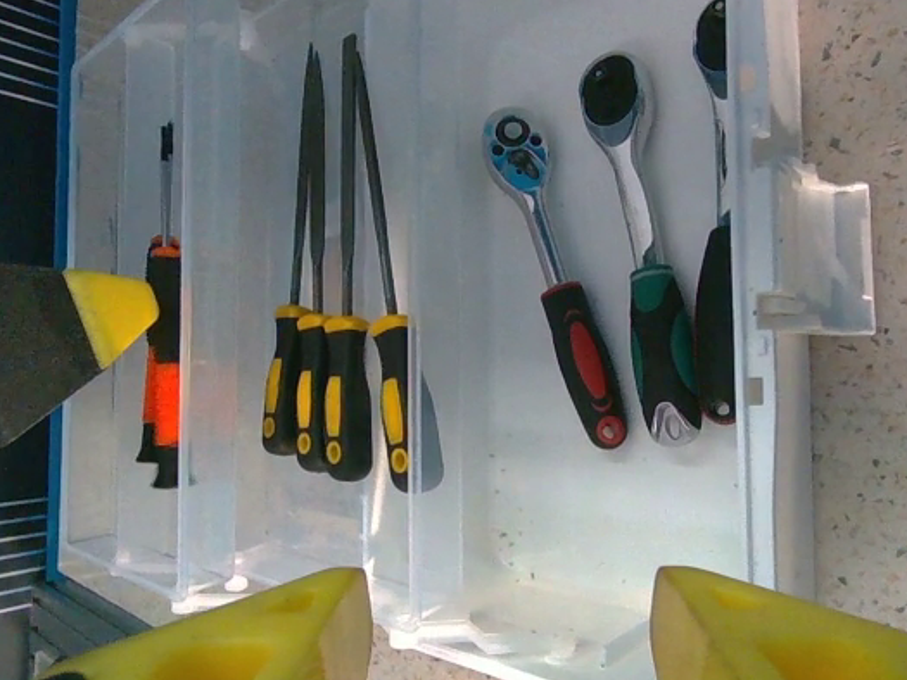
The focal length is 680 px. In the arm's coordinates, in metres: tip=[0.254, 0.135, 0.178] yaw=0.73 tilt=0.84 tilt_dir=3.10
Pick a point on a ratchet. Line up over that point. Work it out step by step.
Ratchet: pixel (515, 145)
Going straight down, the gripper lands at: (755, 512)
Offset right in the picture ≈ -0.111 m
Offset up in the picture ≈ 0.137 m
Picture right, in the arm's axes = (cos(yaw), sin(yaw)) = (cos(0.73), sin(0.73)) = (0.745, 0.667)
Picture up, in the arm's axes = (-sin(yaw), cos(yaw)) = (-0.667, 0.745)
Move = offset right × picture right + offset up × picture up = -0.111 × (0.745, 0.667) + 0.137 × (-0.667, 0.745) = (-0.174, 0.028) m
Target = tip + move = (0.254, 0.135) + (-0.174, 0.028) = (0.080, 0.163) m
Distance to move = √((-0.174)² + 0.028²) = 0.176 m
Lined up before the move (within 0.02 m)? 0.176 ≥ 0.02, so no
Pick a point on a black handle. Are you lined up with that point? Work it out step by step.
Black handle: pixel (588, 370)
Going straight down, the gripper lands at: (755, 512)
Offset right in the picture ≈ -0.080 m
Offset up in the picture ≈ 0.041 m
Picture right, in the arm's axes = (cos(yaw), sin(yaw)) = (cos(0.73), sin(0.73)) = (0.745, 0.667)
Picture up, in the arm's axes = (-sin(yaw), cos(yaw)) = (-0.667, 0.745)
Move = offset right × picture right + offset up × picture up = -0.080 × (0.745, 0.667) + 0.041 × (-0.667, 0.745) = (-0.087, -0.023) m
Target = tip + move = (0.254, 0.135) + (-0.087, -0.023) = (0.167, 0.112) m
Distance to move = √((-0.087)² + (-0.023)²) = 0.090 m
Lined up (within 0.02 m)? 0.090 ≥ 0.02, so no
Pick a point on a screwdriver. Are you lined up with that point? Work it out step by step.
Screwdriver: pixel (346, 330)
Going straight down, the gripper lands at: (755, 512)
Offset right in the picture ≈ -0.142 m
Offset up in the picture ≈ 0.056 m
Picture right, in the arm's axes = (cos(yaw), sin(yaw)) = (cos(0.73), sin(0.73)) = (0.745, 0.667)
Picture up, in the arm's axes = (-sin(yaw), cos(yaw)) = (-0.667, 0.745)
Move = offset right × picture right + offset up × picture up = -0.142 × (0.745, 0.667) + 0.056 × (-0.667, 0.745) = (-0.143, -0.053) m
Target = tip + move = (0.254, 0.135) + (-0.143, -0.053) = (0.111, 0.082) m
Distance to move = √((-0.143)² + (-0.053)²) = 0.153 m
Lined up (within 0.02 m)? 0.153 ≥ 0.02, so no
